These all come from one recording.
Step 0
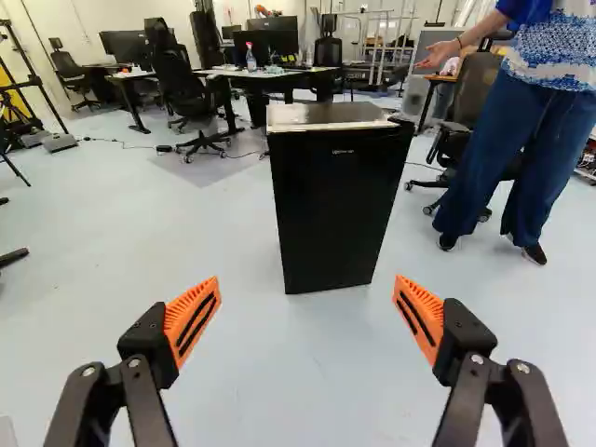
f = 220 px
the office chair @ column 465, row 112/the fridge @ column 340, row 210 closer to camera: The fridge
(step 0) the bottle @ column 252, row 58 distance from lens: 206 centimeters
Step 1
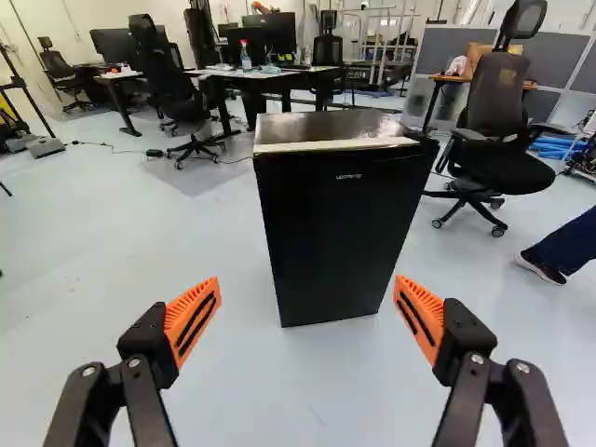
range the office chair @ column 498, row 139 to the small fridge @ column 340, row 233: 162 centimeters
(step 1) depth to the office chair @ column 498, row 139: 151 centimeters
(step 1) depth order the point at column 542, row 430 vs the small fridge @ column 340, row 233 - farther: The small fridge @ column 340, row 233
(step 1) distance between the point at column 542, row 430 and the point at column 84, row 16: 721 centimeters
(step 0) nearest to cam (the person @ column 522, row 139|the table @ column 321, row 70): The person
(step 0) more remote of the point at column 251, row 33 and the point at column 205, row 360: The point at column 251, row 33
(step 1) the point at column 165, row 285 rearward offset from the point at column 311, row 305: 28 centimeters
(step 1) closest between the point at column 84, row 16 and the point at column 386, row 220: The point at column 386, row 220
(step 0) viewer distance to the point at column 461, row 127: 128 centimeters
